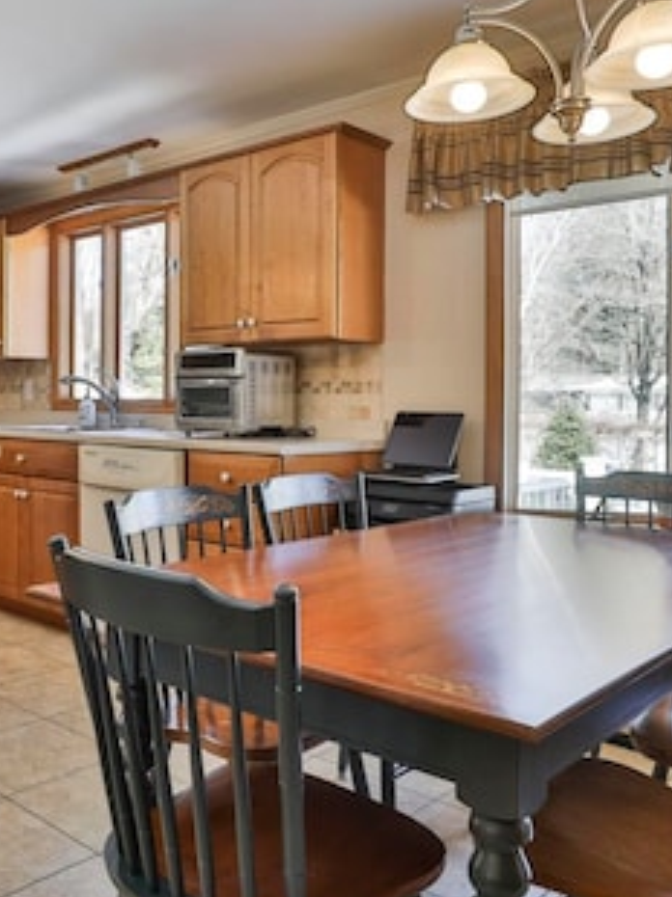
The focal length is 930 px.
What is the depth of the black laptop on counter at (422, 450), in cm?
346.3
